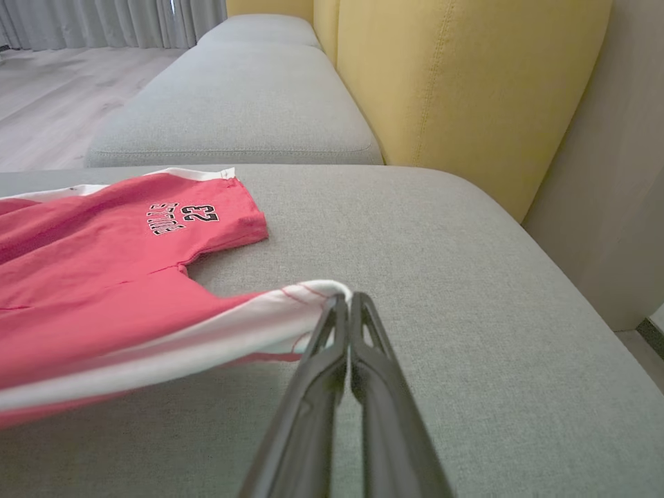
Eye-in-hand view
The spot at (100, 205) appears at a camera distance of 33.2 cm.
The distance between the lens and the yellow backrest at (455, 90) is 55.9 cm.
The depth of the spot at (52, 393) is 15.6 cm.
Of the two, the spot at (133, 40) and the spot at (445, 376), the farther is the spot at (133, 40).
